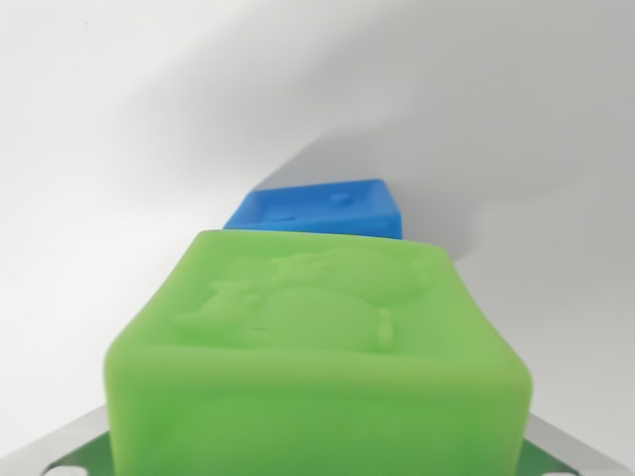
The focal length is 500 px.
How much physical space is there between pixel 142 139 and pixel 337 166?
74mm

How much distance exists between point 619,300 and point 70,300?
0.226 metres

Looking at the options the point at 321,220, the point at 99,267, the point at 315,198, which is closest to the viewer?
the point at 321,220

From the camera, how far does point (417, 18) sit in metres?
0.178

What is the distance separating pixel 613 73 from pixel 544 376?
0.125 meters

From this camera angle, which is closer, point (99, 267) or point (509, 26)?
point (509, 26)

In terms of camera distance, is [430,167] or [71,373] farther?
[71,373]

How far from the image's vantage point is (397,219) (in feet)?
0.478

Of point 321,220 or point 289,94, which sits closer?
point 321,220

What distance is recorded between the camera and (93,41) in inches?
7.06

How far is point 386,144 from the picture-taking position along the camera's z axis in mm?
190

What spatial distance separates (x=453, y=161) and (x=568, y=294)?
0.246 ft

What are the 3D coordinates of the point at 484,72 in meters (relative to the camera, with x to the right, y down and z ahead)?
(0.058, -0.060, 0.183)

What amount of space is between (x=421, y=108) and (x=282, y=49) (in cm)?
5.5

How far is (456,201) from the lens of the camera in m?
0.197

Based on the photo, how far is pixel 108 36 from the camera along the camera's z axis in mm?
179

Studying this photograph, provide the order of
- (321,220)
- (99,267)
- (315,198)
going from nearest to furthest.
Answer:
(321,220), (315,198), (99,267)

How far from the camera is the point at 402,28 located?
17.9 cm

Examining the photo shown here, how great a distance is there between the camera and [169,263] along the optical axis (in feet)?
0.667

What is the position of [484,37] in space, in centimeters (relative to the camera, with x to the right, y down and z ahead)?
(5.6, -7.2, 18.0)

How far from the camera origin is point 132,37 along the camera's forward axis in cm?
17.9

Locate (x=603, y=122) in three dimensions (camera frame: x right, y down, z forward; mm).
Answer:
(104, -44, 188)

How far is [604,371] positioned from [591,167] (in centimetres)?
9.1
